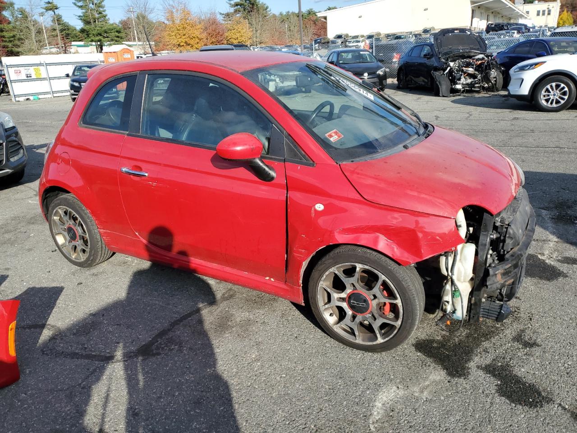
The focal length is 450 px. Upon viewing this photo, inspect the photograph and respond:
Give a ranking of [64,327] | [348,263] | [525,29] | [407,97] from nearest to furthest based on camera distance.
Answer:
[348,263] < [64,327] < [407,97] < [525,29]

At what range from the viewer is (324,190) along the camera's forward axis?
2.69 metres

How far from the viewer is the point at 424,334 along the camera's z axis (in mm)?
3025

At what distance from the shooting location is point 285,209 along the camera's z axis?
280 cm

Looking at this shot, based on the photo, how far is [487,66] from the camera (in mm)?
13625

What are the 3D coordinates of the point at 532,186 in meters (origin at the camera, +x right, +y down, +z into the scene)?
(3.02, -0.37, 5.61)

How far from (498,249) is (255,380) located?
1.66 metres

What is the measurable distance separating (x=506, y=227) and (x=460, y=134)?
1.18 meters

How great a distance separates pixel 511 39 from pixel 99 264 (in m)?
21.0

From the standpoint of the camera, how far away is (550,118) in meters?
9.86

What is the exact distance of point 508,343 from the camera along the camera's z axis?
9.48 feet

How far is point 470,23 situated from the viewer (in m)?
51.9

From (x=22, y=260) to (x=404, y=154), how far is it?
3830 millimetres

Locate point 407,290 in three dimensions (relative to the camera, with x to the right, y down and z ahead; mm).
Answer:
(685, 426, 2604)

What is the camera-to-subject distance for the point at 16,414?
2.55 meters

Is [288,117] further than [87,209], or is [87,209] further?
[87,209]

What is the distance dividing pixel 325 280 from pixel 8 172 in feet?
19.1

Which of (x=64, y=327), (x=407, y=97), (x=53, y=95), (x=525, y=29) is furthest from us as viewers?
(x=525, y=29)

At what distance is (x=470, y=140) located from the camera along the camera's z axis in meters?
3.45

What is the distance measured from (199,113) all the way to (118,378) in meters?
1.81

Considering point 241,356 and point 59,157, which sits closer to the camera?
point 241,356

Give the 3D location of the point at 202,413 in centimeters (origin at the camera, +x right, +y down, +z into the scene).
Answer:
(-47, 108, 249)

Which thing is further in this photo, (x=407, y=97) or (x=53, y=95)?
(x=53, y=95)
